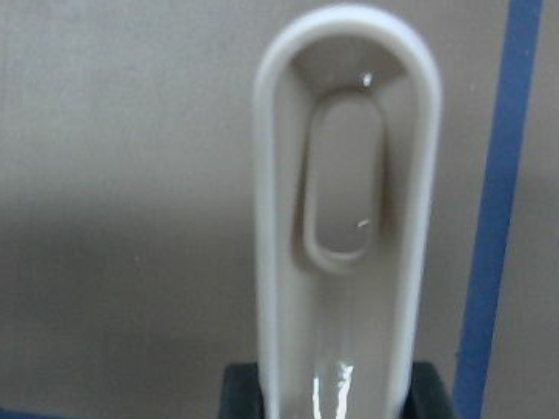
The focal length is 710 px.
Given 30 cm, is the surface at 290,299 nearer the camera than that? Yes.
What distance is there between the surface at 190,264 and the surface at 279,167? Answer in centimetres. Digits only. 9.0
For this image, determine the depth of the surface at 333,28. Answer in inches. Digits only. 5.7
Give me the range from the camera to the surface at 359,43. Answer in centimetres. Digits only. 15.4
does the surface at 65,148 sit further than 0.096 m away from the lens Yes.
